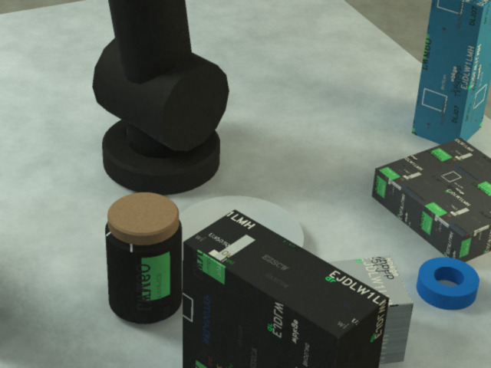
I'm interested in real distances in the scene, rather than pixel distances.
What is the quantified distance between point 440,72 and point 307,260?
55.3 cm

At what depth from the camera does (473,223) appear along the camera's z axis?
1.143m

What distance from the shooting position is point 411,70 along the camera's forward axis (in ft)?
4.938

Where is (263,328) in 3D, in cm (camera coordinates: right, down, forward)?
(1.4, 11.1, 80.6)

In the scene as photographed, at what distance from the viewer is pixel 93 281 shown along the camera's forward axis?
1.105 metres

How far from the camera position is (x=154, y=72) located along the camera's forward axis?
116.2 centimetres

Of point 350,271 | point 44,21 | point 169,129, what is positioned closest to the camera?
point 350,271

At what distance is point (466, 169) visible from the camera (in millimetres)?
1228

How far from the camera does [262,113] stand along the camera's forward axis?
139.4 centimetres

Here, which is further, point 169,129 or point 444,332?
point 169,129

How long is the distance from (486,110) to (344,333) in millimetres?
2001

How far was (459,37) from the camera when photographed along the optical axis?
1.258 m

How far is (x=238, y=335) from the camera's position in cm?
83.2

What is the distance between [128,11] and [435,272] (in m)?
0.429

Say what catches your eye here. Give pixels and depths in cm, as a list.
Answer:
- jar [144,257]: 99.7 cm

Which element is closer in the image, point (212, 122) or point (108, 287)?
point (108, 287)

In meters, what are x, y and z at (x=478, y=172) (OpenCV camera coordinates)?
(0.272, -0.013, 1.223)

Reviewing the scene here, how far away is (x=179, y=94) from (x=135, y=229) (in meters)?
0.229
